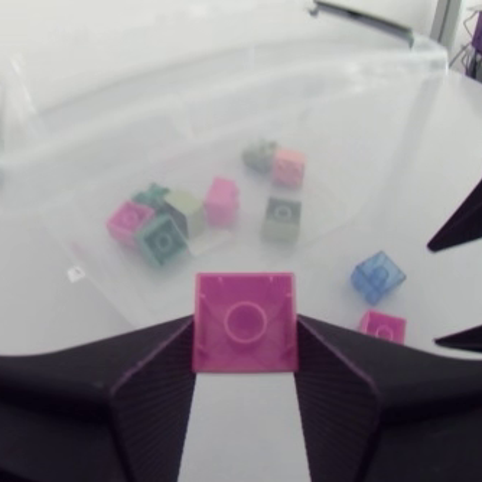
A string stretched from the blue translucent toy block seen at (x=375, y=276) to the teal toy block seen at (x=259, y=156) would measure 14.7 centimeters.
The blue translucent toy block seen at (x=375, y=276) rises 2.1 centimeters from the table.
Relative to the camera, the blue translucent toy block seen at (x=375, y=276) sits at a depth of 23.6 centimeters.
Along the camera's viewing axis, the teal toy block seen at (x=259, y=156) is 14.7 centimeters out.
